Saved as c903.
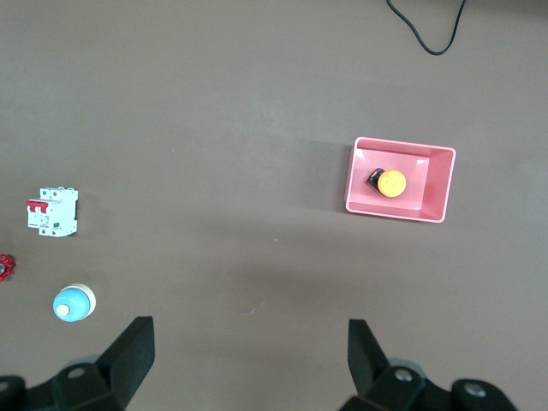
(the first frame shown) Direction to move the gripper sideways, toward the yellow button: right.
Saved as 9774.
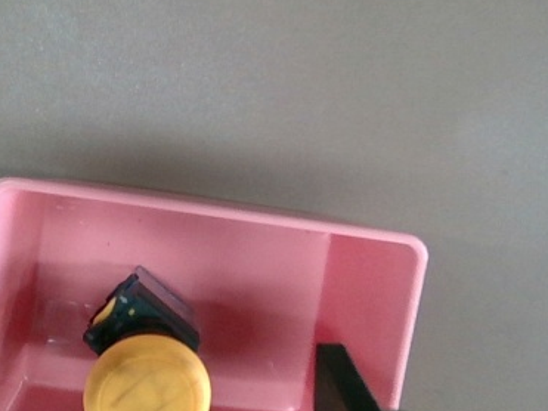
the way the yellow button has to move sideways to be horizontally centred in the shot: right.
